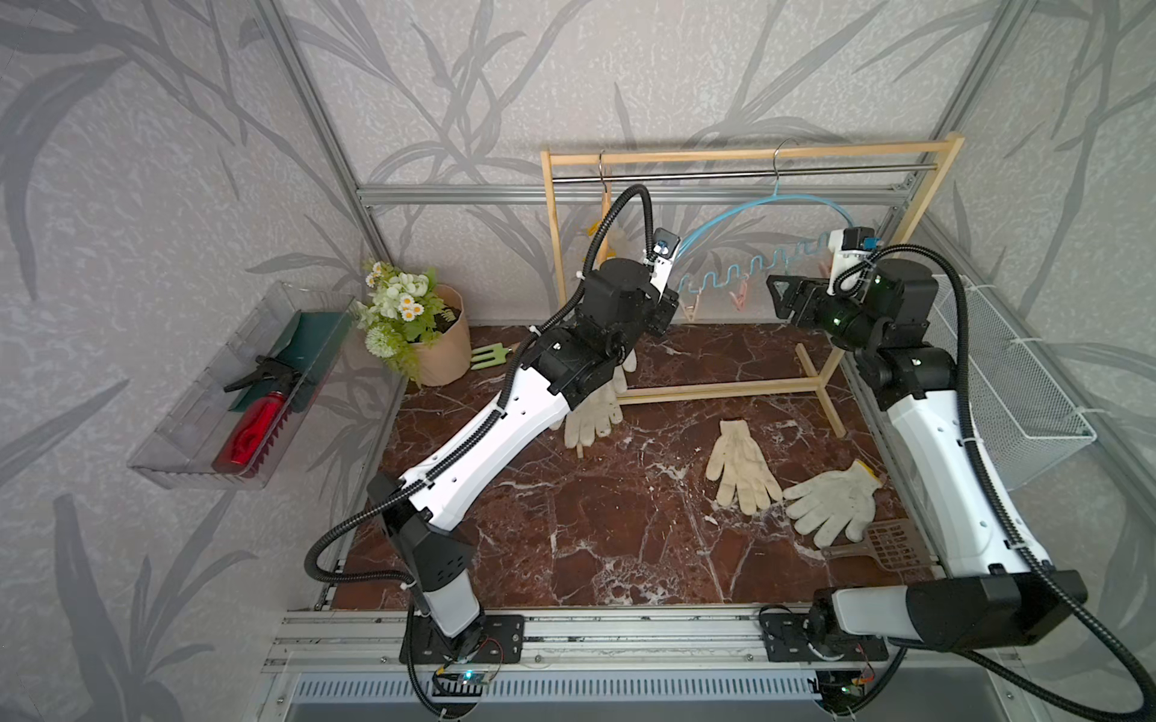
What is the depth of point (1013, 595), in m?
0.38
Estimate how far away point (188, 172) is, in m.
0.60
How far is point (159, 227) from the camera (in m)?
0.56
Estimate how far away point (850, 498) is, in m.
0.91
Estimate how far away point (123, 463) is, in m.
0.52
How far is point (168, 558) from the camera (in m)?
0.58
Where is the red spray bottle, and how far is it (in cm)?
(256, 427), 60.8 cm
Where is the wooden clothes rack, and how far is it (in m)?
(953, 142), 0.638 m
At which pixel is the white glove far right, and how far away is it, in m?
(825, 502), 0.906 m
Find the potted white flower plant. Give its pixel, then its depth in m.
(420, 323), 0.888 m
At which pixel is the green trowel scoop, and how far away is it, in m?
(303, 349), 0.739 m
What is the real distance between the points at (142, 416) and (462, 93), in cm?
70.3
